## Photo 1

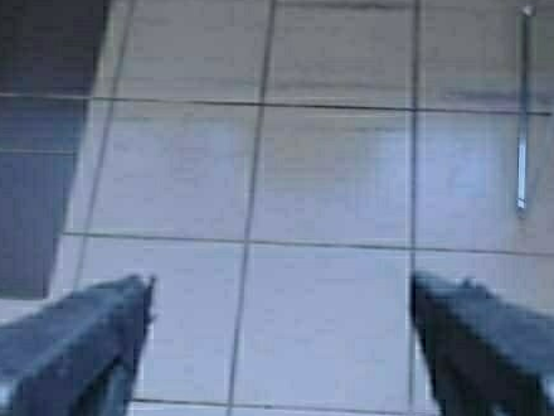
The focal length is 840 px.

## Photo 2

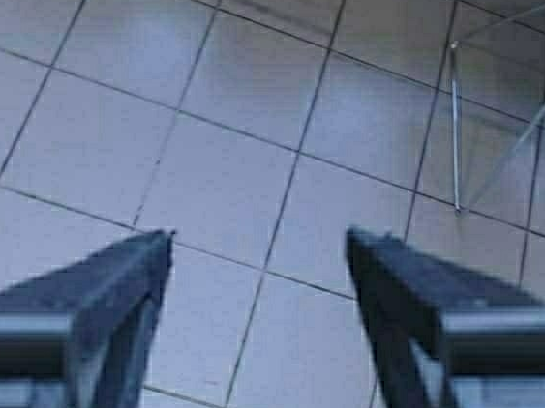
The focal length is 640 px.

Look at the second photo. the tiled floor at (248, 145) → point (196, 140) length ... 0.11 metres
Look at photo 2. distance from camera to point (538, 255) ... 1.43 metres
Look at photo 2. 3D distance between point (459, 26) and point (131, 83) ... 0.79 metres
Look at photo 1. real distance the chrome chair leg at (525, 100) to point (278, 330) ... 0.62 metres
